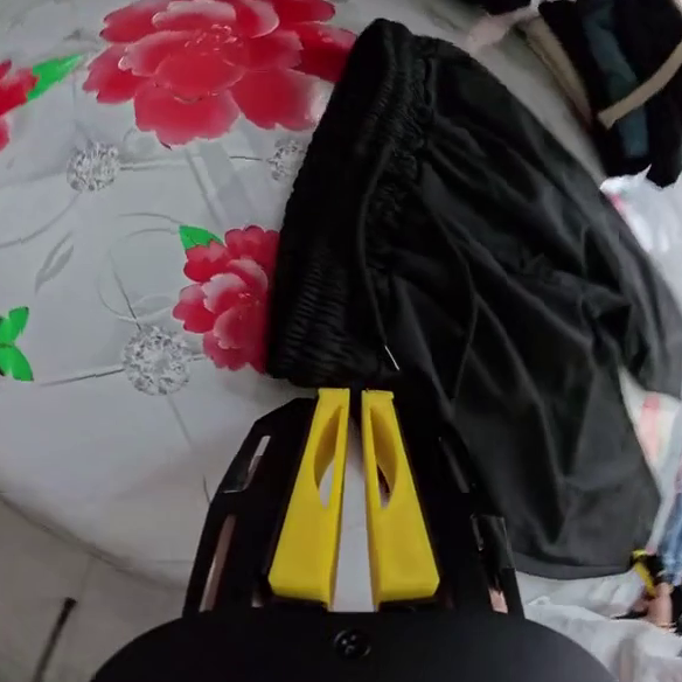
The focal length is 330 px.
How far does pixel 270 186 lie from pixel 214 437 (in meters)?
0.145

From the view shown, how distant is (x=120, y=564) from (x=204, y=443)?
0.288 ft

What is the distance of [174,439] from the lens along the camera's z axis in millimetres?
150

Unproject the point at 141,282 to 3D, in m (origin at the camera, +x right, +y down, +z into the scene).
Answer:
(-0.103, -0.033, 0.153)

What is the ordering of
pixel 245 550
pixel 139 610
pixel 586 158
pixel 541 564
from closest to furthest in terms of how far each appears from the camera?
pixel 245 550
pixel 139 610
pixel 541 564
pixel 586 158

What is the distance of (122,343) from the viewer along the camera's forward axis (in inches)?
5.70

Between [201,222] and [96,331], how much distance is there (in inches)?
3.12

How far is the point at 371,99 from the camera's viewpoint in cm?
18.1

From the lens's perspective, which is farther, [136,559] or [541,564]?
[541,564]

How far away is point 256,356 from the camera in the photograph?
0.173 meters

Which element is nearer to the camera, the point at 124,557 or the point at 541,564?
the point at 124,557

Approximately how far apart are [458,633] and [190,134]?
243 mm

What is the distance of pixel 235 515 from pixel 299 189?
0.576ft

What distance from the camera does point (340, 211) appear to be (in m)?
0.180

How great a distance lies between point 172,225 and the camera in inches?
6.37

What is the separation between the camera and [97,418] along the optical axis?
0.135 meters

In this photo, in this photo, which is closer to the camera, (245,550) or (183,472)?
(245,550)

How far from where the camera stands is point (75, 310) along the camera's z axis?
137mm

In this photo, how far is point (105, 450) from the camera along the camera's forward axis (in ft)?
0.440

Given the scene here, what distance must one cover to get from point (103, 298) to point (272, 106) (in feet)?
0.509

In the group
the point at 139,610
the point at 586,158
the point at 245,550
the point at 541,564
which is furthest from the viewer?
the point at 586,158

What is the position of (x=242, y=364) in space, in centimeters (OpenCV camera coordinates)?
(-5.2, 1.2, 16.9)

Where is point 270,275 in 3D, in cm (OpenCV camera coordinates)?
(-3.9, -3.7, 18.1)
